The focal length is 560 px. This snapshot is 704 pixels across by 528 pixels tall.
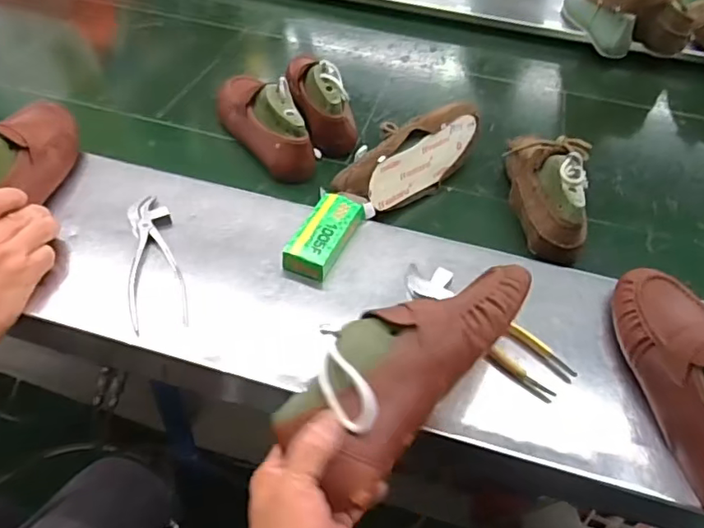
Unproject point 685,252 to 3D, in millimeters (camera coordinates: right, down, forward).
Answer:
(440, -16, 734)

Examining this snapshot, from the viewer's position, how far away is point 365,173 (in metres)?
0.70

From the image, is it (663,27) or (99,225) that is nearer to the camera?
(99,225)

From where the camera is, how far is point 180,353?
534 mm

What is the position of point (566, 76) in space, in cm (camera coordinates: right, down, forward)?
(47.8, -41.9, 124.0)

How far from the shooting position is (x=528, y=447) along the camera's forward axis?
0.48m

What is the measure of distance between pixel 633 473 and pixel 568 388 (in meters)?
0.09

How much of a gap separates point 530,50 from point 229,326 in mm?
1087

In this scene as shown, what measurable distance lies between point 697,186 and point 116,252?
0.81 metres

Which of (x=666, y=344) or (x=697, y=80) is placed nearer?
(x=666, y=344)

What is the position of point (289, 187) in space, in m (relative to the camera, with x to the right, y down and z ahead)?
(-0.086, -0.105, 0.766)

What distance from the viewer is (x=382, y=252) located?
63.6 centimetres

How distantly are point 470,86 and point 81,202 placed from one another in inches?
26.91

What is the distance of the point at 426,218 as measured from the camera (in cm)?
74.7

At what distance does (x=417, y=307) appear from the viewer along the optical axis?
45.2 centimetres

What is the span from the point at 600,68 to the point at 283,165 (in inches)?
31.39

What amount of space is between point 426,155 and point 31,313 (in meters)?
0.51

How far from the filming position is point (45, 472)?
3.752 feet

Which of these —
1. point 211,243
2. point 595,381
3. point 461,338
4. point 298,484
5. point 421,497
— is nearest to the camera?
point 298,484

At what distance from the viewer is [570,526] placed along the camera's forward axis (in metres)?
0.80

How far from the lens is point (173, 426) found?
1.02 m

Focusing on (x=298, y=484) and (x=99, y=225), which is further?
(x=99, y=225)

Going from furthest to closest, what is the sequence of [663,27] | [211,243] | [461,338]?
[663,27]
[211,243]
[461,338]
